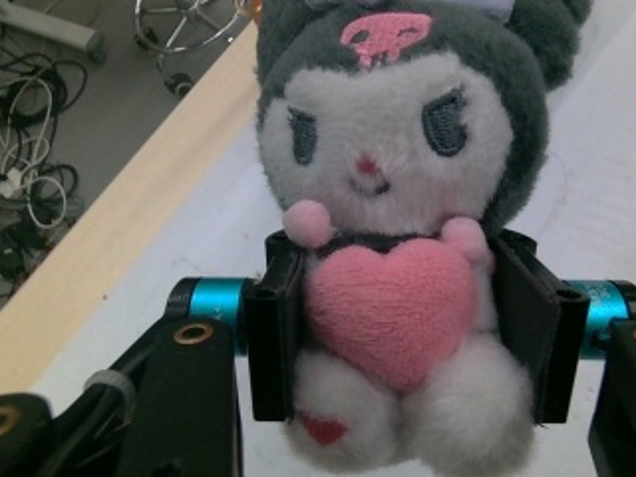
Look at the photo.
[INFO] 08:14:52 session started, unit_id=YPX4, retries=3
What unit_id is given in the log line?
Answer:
The unit_id in the log line is YPX4.
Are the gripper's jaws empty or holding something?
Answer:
Holding something.
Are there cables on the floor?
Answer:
Yes, in a tangle.
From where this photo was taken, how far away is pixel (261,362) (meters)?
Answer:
approximately 0.073 meters
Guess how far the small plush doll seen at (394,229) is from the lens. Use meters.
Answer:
approximately 0.072 meters
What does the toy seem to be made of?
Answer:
It seems to be made of soft, fuzzy plush fabric.
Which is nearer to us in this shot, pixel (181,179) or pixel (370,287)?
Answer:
pixel (370,287)
